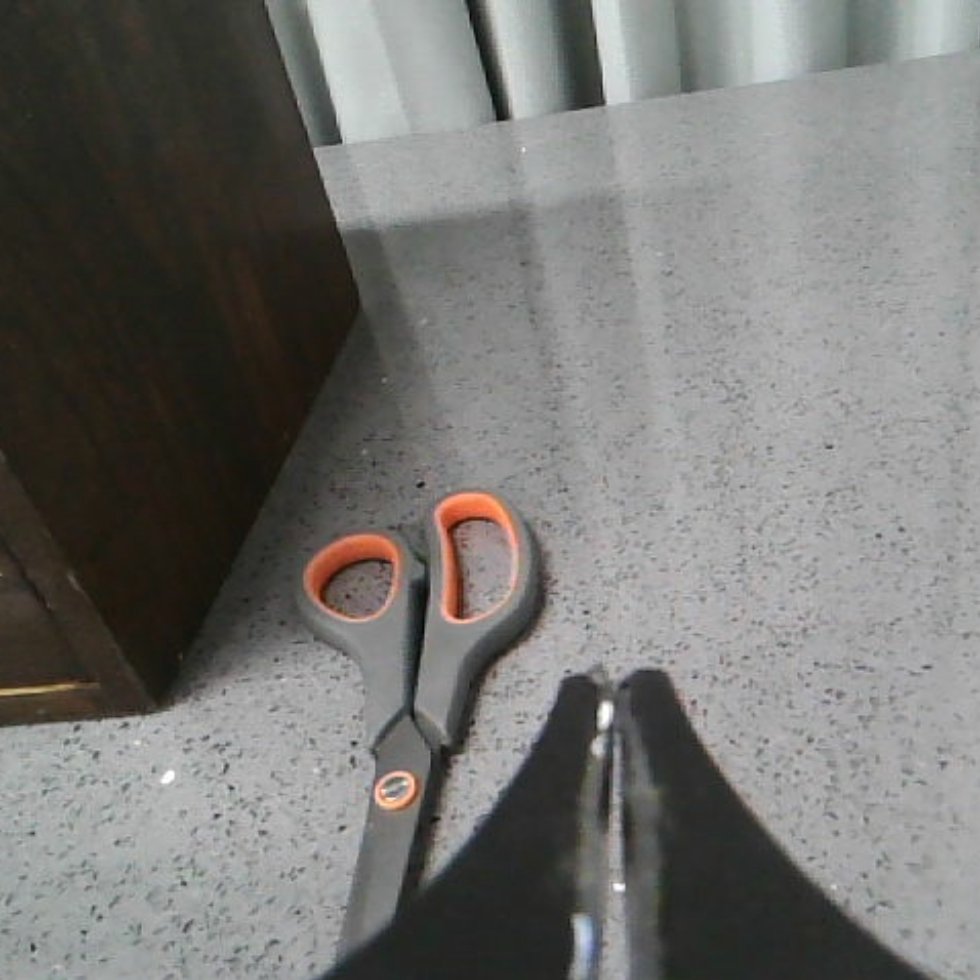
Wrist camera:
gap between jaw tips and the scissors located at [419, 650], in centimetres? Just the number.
18.7

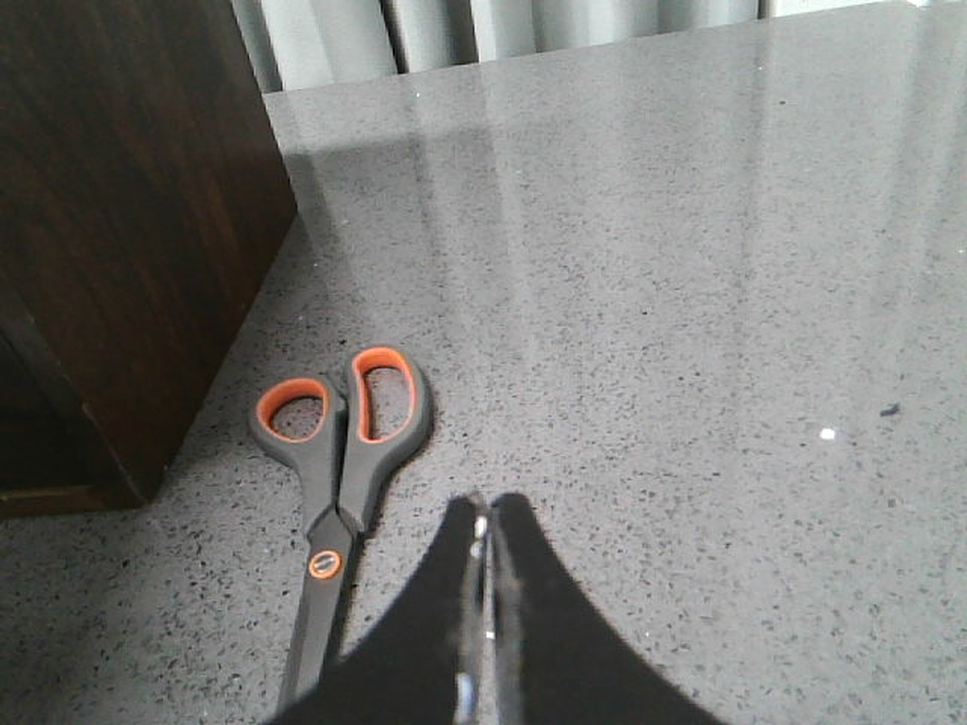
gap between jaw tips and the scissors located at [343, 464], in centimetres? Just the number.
18.8

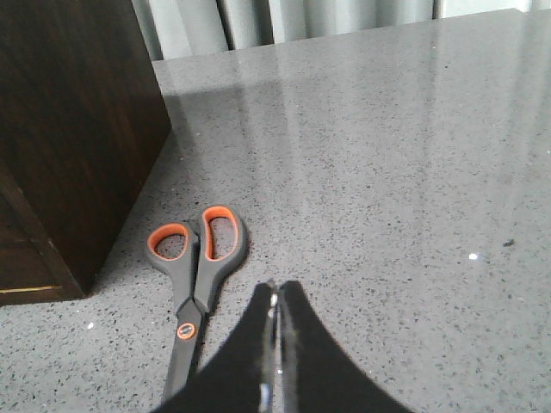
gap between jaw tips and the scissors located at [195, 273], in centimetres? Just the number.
18.6

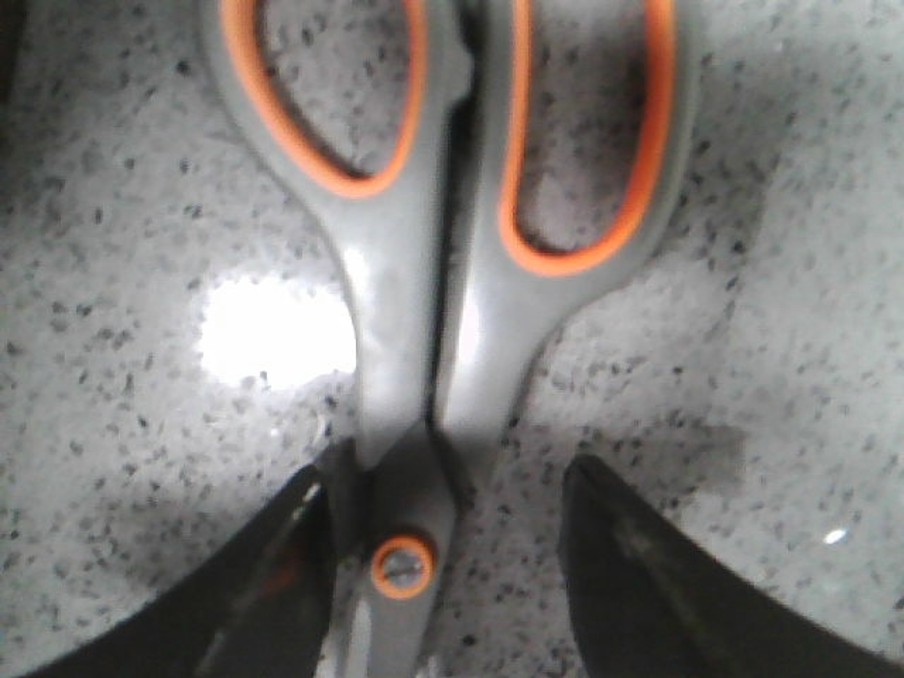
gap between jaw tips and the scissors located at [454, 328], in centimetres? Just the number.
3.1

